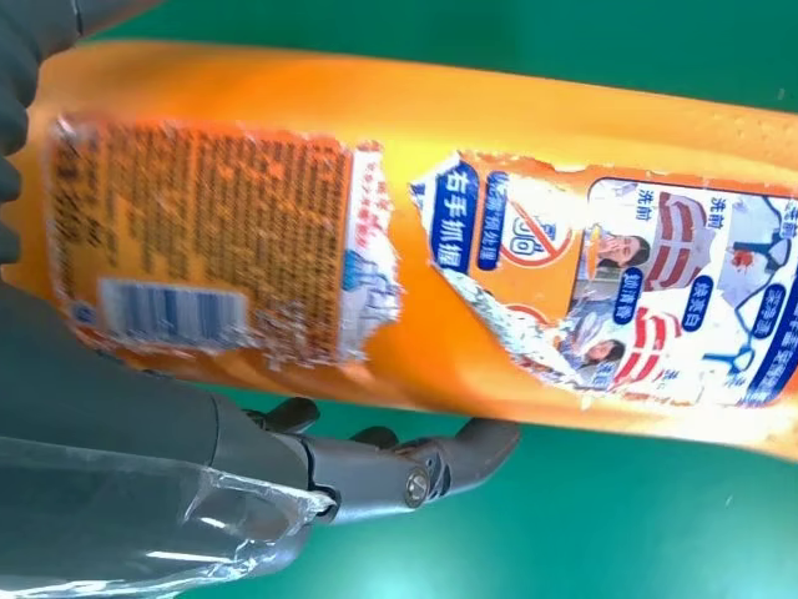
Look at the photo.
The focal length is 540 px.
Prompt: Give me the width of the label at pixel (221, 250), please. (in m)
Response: 0.05

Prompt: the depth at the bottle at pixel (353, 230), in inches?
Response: 5

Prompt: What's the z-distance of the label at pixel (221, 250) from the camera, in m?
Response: 0.12

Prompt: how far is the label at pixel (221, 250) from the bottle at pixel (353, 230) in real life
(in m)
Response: 0.03

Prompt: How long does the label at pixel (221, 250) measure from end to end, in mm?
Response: 76

